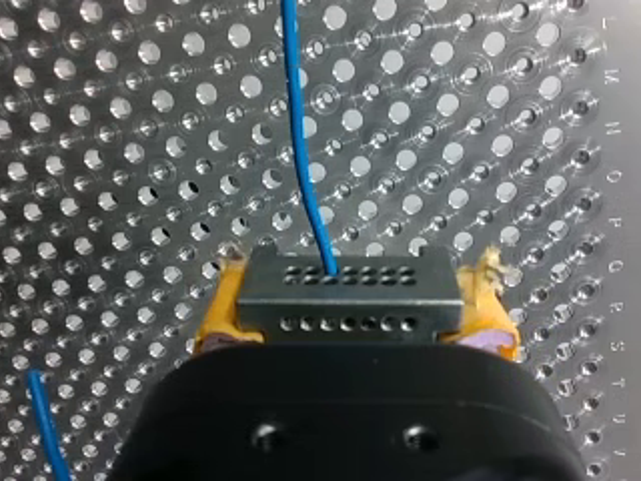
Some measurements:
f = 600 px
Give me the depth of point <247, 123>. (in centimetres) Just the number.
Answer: 26.2
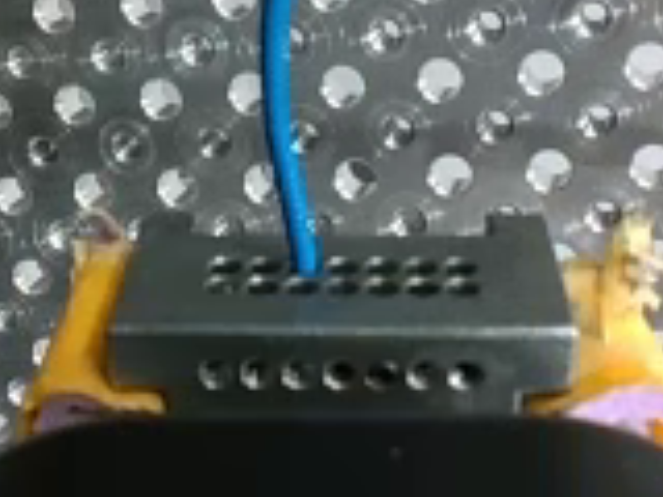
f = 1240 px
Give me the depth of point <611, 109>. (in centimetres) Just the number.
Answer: 24.3
